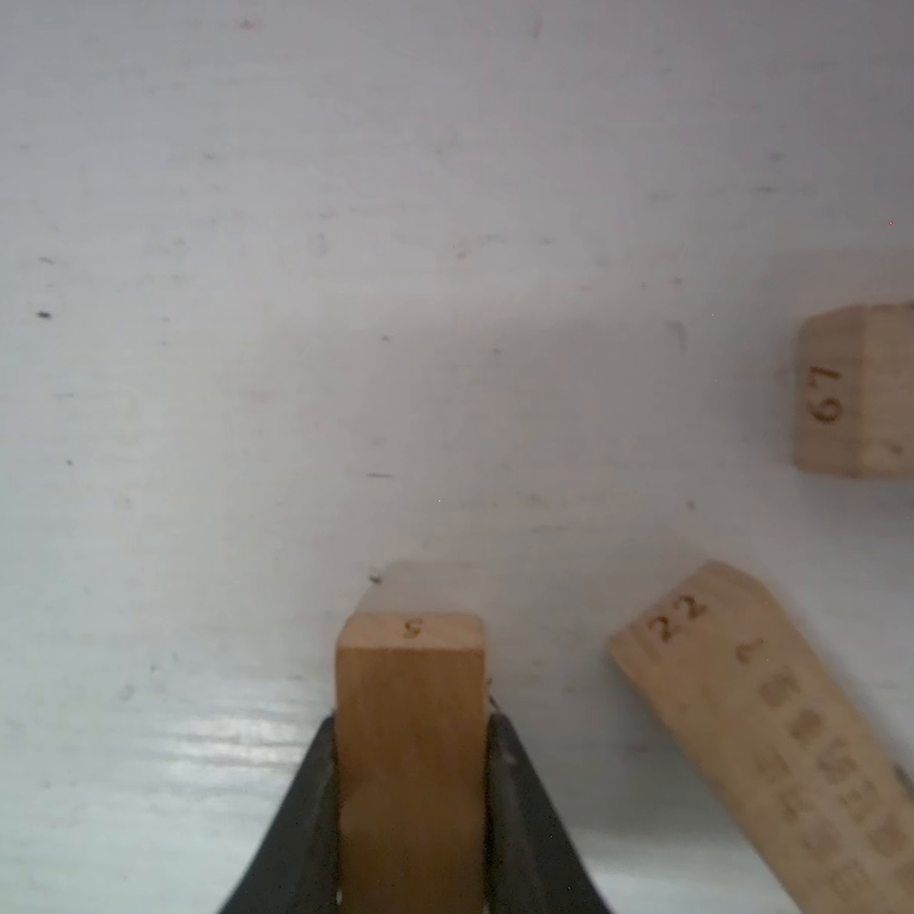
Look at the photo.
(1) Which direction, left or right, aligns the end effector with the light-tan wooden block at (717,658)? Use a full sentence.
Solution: To reach the light-tan wooden block at (717,658), the hand has to go right.
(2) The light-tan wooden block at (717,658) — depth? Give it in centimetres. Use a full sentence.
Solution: The range from the camera to the light-tan wooden block at (717,658) is 8.1 centimetres.
